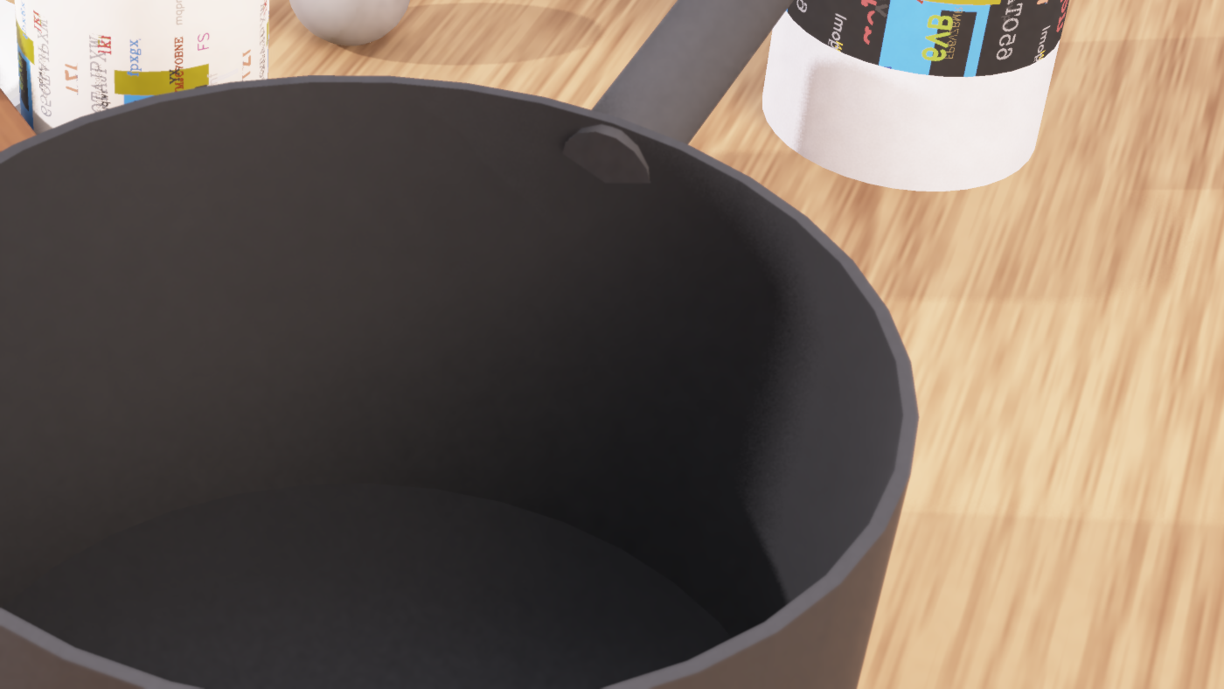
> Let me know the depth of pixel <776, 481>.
20.8 inches
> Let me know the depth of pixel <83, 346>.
21.0 inches
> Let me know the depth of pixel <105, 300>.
20.9 inches
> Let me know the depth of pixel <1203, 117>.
31.2 inches
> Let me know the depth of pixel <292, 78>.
20.8 inches
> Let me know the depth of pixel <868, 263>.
27.6 inches
